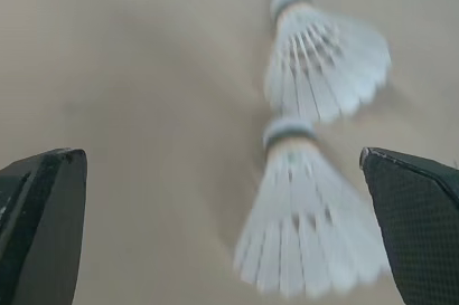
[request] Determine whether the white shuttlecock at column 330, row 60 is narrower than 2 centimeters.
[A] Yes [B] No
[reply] [B] No
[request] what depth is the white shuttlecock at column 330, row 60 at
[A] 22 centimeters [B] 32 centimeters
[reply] [A] 22 centimeters
